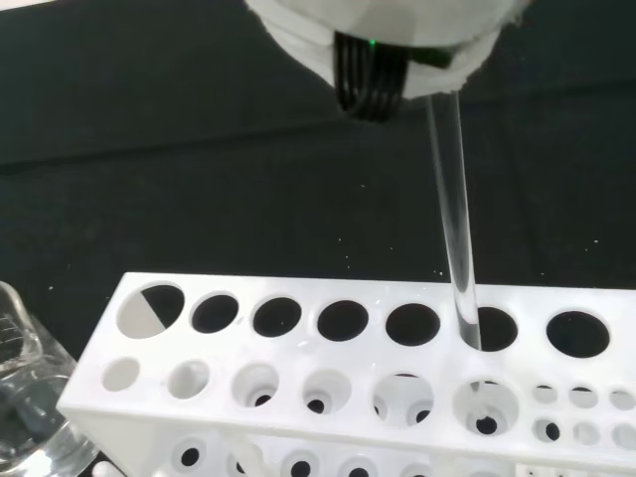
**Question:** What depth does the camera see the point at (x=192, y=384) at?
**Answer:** The point at (x=192, y=384) sits about 255mm away.

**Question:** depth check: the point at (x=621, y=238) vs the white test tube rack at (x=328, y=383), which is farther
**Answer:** The point at (x=621, y=238) is the more distant one.

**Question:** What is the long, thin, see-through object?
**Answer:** It is a clear tube, which looks like a test tube.

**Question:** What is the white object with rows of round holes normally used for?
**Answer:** It is normally used to hold test tubes upright.

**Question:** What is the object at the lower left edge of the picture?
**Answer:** It is a clear container that looks like a beaker.

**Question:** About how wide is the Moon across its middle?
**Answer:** The Moon is about 3,474 kilometers across.

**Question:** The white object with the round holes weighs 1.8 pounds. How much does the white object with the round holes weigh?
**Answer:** It weighs 1.8 pounds.

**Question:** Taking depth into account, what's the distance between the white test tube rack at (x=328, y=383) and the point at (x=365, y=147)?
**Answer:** My estimate is 253mm.

